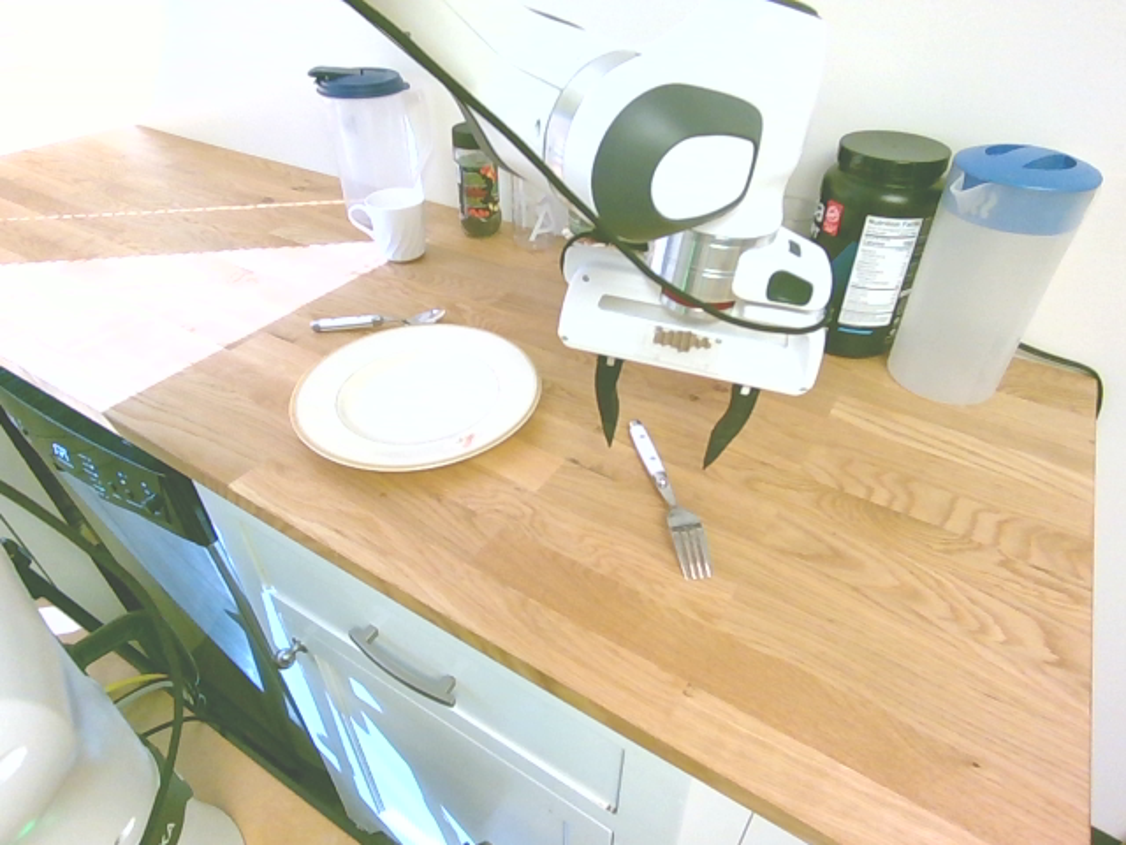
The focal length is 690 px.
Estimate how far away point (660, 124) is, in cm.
34.1
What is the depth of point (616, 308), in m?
0.52
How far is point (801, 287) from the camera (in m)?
0.46
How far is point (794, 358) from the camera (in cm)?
50.2
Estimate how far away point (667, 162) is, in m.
0.35
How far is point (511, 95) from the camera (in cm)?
40.1
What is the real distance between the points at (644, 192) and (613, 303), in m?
0.16
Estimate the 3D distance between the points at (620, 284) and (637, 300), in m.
0.02
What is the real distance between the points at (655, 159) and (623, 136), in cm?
2.0
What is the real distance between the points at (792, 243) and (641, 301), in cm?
11.1
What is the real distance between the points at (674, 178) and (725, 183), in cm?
3.6
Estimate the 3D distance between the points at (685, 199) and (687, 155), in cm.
2.4
